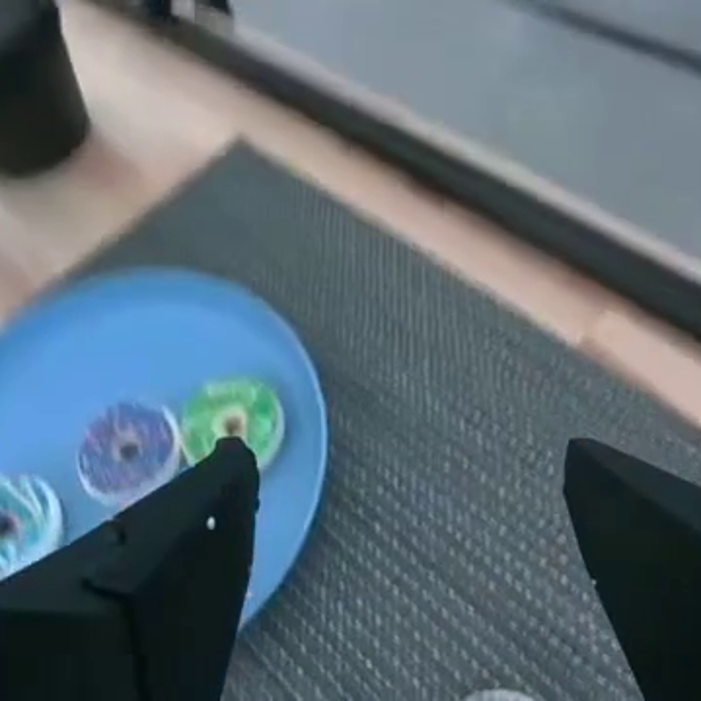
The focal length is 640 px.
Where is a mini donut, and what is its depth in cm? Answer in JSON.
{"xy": [127, 454], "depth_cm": 29.2}
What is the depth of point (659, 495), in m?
0.08
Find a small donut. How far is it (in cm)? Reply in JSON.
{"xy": [6, 528], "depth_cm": 28.2}
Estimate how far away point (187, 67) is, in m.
0.46
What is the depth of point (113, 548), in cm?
6.8
